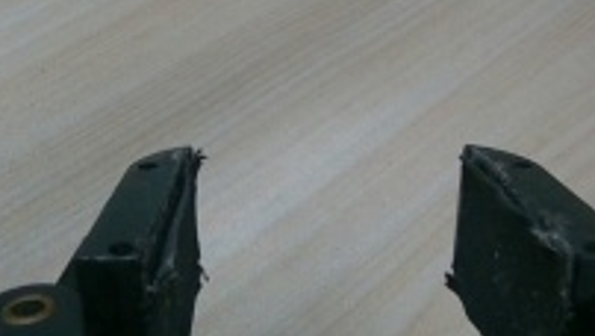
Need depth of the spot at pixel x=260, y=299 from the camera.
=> Approx. 15.0 cm
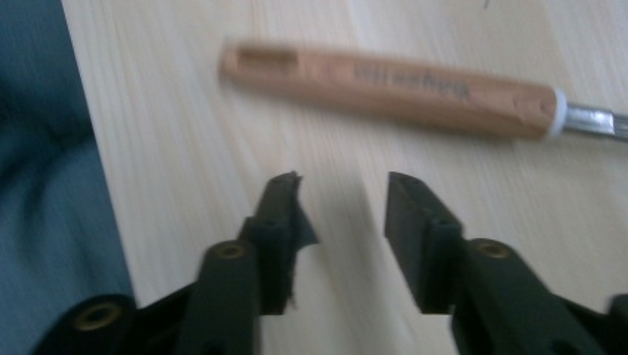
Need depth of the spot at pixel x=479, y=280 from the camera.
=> Approx. 6.2 cm
